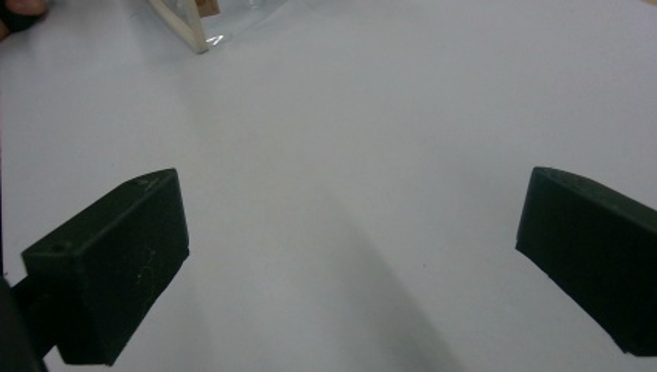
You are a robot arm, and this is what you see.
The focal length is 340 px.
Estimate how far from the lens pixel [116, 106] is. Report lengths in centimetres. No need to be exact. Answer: Its depth is about 26 cm.
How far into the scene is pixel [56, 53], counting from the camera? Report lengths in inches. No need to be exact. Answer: 13 in or so.
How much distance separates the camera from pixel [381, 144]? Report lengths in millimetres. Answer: I'd estimate 215 mm.
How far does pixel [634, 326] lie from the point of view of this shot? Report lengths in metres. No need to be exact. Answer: That's 0.06 m.
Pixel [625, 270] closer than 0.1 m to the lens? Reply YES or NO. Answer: YES
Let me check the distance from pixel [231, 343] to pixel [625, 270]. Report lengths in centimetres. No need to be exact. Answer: approx 14 cm
